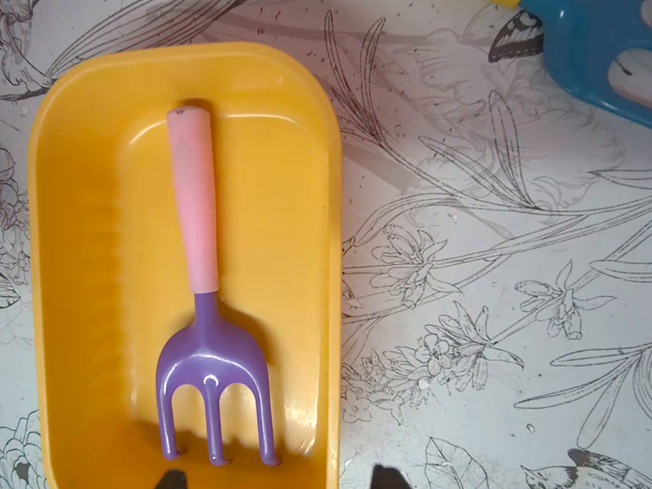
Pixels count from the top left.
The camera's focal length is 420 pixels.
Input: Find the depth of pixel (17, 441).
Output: 0.294m.
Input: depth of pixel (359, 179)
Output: 0.250m.
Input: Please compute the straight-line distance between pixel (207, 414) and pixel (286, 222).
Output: 0.118m.
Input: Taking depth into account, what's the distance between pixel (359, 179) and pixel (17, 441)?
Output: 0.313m.
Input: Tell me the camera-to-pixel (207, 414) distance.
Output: 0.244m.
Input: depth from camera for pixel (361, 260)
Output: 0.253m.
